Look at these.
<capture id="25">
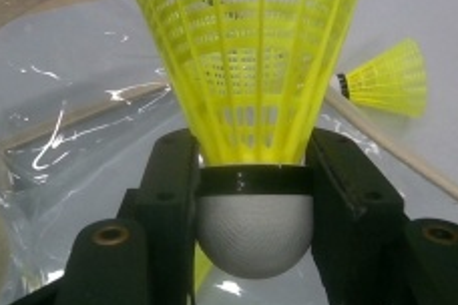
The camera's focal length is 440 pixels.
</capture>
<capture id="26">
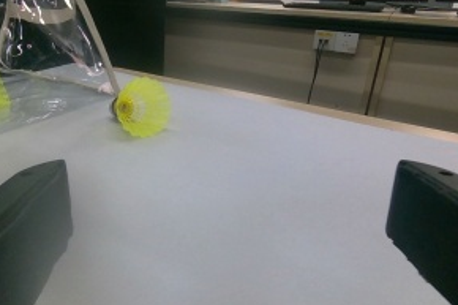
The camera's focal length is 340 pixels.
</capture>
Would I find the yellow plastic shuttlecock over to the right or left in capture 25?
Right

